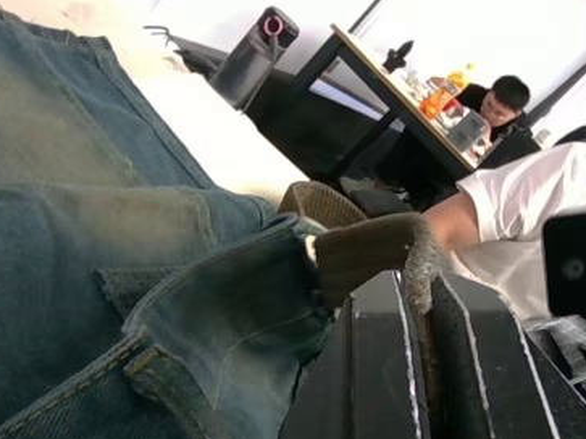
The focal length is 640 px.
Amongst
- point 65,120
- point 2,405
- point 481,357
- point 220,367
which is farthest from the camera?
point 65,120

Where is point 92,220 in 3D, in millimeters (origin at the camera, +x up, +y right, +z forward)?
(-1, -89, 298)

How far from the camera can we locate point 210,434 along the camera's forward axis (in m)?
0.222

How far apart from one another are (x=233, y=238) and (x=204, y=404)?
0.579ft

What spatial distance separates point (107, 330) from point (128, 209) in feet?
0.313

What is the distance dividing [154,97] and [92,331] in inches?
11.41

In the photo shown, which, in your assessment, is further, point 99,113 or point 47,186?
point 99,113

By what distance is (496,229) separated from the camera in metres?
0.953

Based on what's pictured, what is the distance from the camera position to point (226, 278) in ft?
0.866

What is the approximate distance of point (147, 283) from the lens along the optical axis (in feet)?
0.938

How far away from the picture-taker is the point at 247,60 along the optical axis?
1.059m

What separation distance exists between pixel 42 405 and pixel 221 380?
0.270 feet

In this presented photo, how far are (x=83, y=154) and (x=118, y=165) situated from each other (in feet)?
0.077

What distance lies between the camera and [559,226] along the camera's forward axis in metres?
0.223

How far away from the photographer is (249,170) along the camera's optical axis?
1.756 ft

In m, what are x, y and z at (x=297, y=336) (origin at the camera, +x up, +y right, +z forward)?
(-0.056, 0.002, 0.303)

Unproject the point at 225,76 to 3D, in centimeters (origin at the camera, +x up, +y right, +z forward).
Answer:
(23.0, -10.8, 106.4)

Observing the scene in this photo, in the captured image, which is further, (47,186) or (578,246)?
(47,186)

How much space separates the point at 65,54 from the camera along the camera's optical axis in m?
0.433

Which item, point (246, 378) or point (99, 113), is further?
point (99, 113)

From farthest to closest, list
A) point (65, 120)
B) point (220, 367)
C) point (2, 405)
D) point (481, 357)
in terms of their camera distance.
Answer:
point (65, 120) → point (220, 367) → point (2, 405) → point (481, 357)

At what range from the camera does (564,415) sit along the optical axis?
0.063 metres

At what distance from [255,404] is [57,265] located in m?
0.097
